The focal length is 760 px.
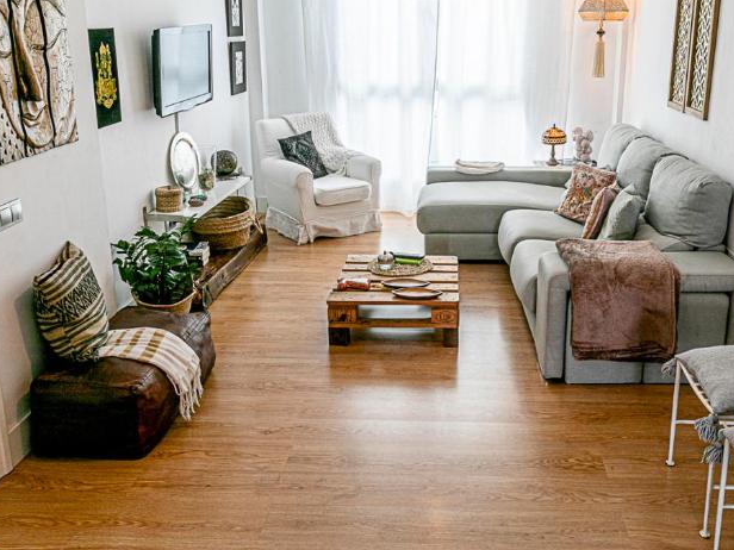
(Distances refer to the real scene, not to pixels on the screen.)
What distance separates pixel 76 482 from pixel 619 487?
6.22 feet

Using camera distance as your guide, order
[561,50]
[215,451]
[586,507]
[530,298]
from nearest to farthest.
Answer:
[586,507] → [215,451] → [530,298] → [561,50]

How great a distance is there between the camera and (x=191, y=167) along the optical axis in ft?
16.6

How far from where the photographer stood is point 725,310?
3276 millimetres

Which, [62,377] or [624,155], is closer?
[62,377]

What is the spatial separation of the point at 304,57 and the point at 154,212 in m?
2.36

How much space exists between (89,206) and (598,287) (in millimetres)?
2238

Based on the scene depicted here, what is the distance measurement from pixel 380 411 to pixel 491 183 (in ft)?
8.72

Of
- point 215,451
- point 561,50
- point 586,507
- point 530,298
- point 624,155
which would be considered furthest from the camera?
point 561,50

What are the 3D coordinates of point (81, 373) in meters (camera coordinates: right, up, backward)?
(-1.05, -0.36, -2.96)

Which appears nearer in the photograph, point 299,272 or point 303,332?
point 303,332

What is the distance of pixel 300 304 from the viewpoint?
448 cm

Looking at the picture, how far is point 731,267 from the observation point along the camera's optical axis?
10.9ft

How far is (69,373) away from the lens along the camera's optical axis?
296 cm

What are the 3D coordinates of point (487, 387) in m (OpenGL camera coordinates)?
(0.55, -0.51, -3.39)

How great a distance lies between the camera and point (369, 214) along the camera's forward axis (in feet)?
19.3

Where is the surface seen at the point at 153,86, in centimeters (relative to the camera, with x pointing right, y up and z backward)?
(-122, 109, -443)

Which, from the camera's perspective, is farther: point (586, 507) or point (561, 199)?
point (561, 199)

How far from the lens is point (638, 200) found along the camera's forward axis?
12.4 ft

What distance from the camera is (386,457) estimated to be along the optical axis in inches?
113

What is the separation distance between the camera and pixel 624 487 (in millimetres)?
2608

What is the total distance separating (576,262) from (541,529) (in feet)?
4.17

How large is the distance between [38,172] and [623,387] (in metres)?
2.59
